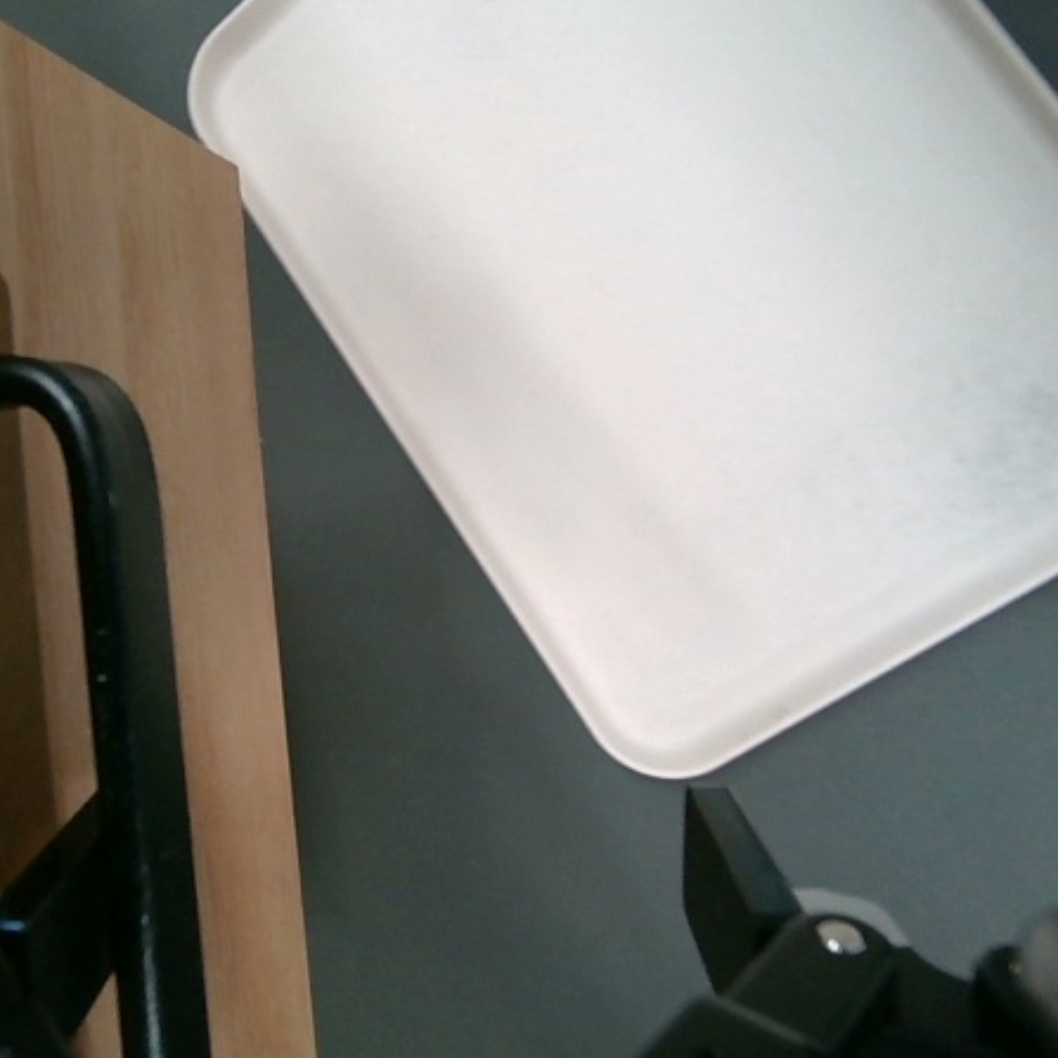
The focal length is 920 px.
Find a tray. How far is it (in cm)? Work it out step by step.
Pixel: (770, 330)
Edge pixels: (403, 444), (1010, 45)
Size in the image = √((1010 − 403)² + (444 − 45)²) = 726 px
Actual size ≈ 27.4 cm
Distance from the camera = focal length × actual size / size in the image = 920 × 27.4 / 726 = 34.7 cm
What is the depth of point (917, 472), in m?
0.345
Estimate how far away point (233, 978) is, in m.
0.203
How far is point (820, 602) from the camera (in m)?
0.357
